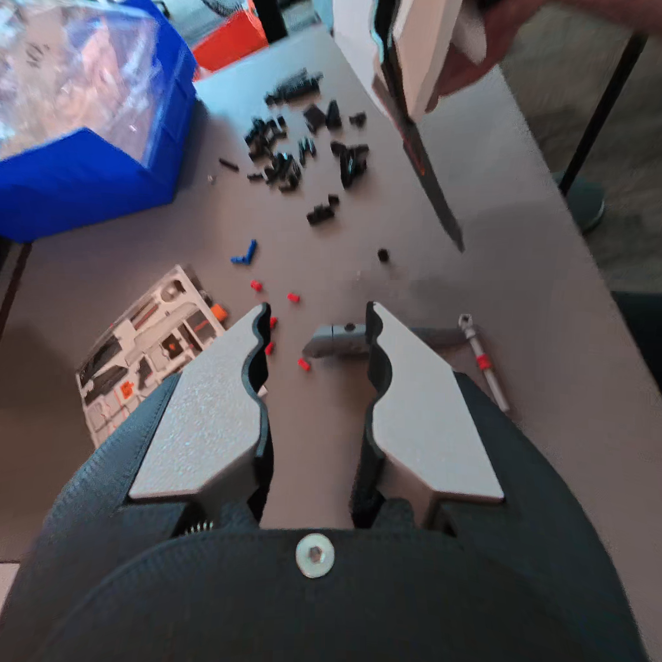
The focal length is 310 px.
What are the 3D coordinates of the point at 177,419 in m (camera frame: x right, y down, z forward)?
(-0.038, 0.022, 0.075)

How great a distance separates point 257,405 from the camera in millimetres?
80

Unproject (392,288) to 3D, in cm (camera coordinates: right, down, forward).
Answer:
(4.5, -3.1, 23.7)

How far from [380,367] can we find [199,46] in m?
2.127

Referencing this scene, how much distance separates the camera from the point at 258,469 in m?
0.071

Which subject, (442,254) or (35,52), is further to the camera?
(35,52)

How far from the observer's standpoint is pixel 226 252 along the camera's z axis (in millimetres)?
300

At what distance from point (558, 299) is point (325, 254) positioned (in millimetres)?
165

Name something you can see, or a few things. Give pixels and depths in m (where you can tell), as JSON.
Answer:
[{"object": "red ring", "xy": [482, 363]}, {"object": "sticker sheet", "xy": [147, 349], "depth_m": 0.274}, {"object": "grey table", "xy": [490, 216], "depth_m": 0.235}, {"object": "blue bin", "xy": [66, 175], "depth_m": 0.305}, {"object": "thin dark strip", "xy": [435, 191], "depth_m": 0.132}]

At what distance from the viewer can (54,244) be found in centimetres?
39.5

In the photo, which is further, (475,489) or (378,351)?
(378,351)

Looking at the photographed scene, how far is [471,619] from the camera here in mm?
43

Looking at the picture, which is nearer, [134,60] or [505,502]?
[505,502]

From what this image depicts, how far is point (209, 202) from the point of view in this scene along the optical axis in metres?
0.335

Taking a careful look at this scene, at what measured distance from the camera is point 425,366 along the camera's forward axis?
0.096m

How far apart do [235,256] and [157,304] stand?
0.281 ft

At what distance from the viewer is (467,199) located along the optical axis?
0.806 feet

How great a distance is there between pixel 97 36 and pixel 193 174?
16.3 cm
